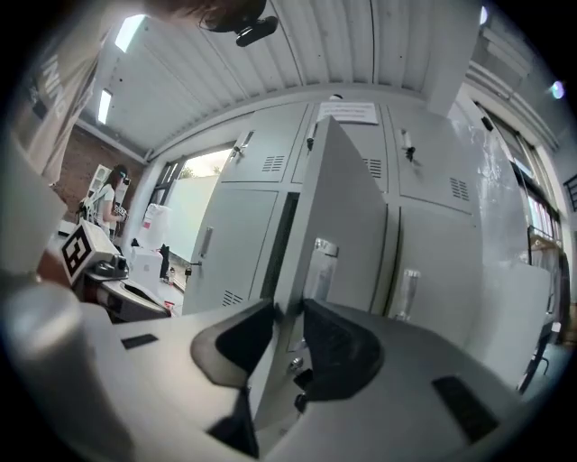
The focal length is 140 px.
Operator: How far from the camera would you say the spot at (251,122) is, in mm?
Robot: I'd estimate 531 mm.
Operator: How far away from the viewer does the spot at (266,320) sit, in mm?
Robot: 92 mm.
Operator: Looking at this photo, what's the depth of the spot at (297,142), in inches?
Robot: Its depth is about 16.1 in.
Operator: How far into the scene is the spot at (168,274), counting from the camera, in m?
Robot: That's 1.451 m.
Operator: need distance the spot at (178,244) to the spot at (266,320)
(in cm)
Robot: Roughly 218.1 cm in a straight line.
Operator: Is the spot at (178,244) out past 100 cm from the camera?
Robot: Yes
